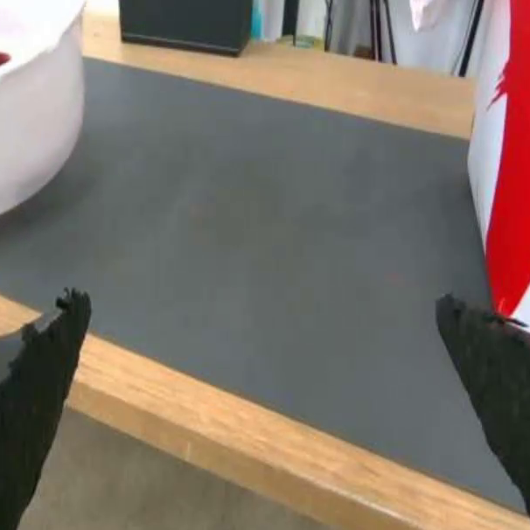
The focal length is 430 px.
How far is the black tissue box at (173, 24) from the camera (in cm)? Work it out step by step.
Real size ≈ 21.3 cm
Edges: (121, 24), (250, 24)
Size in the image = 250 − 121 = 129 px
Distance = focal length × real size ÷ size in the image = 430 × 21.3 ÷ 129 = 71.0 cm
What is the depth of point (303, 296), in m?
0.295
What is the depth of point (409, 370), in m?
0.255
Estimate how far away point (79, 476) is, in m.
1.071
